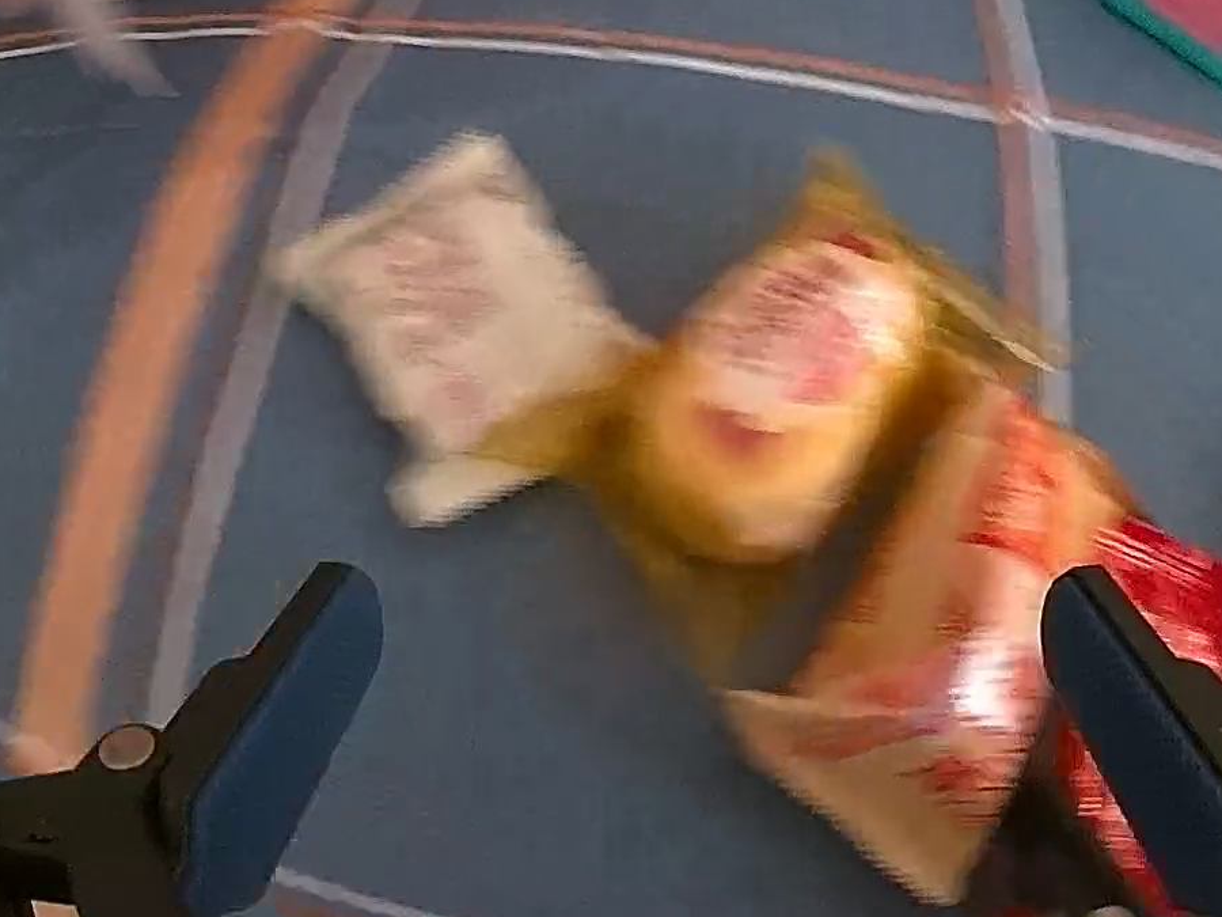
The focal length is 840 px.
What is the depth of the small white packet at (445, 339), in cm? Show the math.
Physical size ≈ 5.5 cm
Edges: (368, 389), (578, 256)
Size in pixels = √((578 - 368)² + (389 - 256)²) = 249 px
Distance = focal length · physical size / size in pixels = 840 · 5.5 / 249 = 18.6 cm
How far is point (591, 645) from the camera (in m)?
0.164
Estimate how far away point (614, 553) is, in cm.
17.2
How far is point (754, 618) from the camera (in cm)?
16.8
